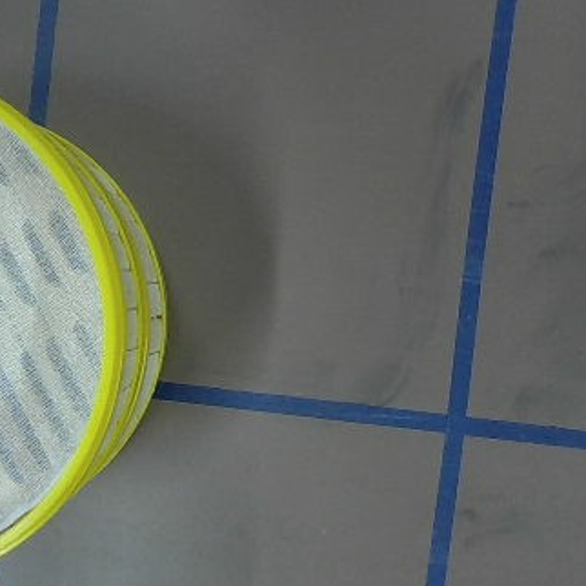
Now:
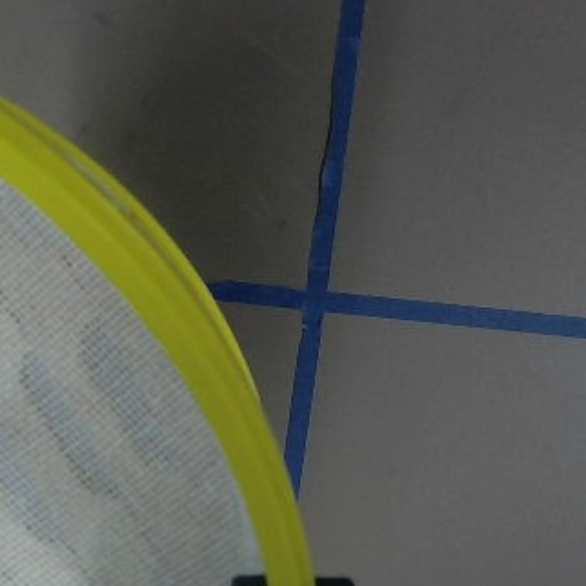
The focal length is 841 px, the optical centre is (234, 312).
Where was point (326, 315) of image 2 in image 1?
out of view
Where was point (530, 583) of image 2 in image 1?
out of view
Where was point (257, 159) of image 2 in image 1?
out of view
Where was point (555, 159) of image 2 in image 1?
out of view
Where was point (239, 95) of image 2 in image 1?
out of view
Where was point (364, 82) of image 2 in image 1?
out of view
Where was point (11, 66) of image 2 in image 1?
out of view
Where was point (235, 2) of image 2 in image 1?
out of view
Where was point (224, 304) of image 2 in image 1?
out of view
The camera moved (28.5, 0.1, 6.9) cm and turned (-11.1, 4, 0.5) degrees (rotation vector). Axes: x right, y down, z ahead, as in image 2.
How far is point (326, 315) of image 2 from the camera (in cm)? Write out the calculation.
Match in image 1: out of view, so can't triangulate
Depth ≈ 39.6 cm
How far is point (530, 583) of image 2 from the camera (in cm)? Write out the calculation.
Match in image 1: out of view, so can't triangulate
Depth ≈ 42.7 cm
